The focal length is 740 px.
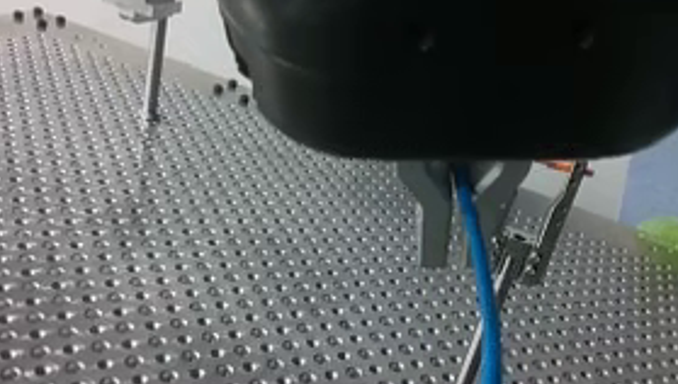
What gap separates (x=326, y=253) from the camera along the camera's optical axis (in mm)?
525

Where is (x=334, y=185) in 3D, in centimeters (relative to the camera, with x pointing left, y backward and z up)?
(0.4, -63.0, 0.5)

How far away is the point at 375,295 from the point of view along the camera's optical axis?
0.490m

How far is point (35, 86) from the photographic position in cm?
67.6

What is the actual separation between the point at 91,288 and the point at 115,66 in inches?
15.21

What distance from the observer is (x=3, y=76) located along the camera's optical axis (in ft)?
2.226

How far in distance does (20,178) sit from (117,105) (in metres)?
0.168

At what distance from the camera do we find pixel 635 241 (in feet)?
2.195

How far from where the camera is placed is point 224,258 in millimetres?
489

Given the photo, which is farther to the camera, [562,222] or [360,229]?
[360,229]

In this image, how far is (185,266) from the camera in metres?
0.473

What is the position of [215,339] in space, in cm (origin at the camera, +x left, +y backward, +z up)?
(6.9, -41.6, -8.2)

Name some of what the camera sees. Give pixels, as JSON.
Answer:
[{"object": "blue cable", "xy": [487, 360]}]

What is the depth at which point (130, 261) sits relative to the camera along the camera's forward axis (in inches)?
18.26

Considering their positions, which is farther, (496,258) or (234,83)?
(234,83)

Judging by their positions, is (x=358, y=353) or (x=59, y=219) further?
(x=59, y=219)

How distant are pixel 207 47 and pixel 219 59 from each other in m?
0.029

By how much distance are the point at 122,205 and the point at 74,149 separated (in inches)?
3.56
